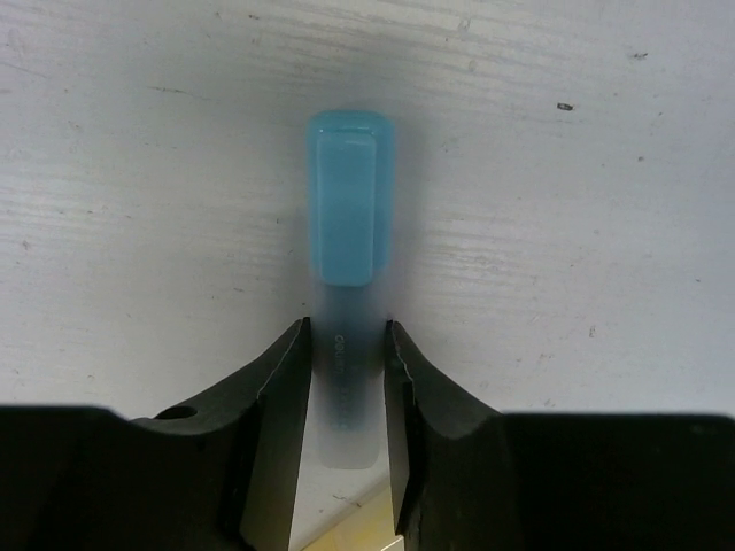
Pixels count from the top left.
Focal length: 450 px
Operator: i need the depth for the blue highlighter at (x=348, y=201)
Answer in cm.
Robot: I'd estimate 12 cm.
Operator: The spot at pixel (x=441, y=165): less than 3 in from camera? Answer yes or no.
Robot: No.
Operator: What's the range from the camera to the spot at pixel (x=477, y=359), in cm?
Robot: About 15 cm.
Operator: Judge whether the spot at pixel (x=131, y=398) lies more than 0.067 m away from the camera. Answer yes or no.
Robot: Yes.
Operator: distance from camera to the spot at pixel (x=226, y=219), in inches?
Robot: I'd say 5 in.
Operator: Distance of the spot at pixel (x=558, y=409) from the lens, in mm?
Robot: 163 mm from the camera.
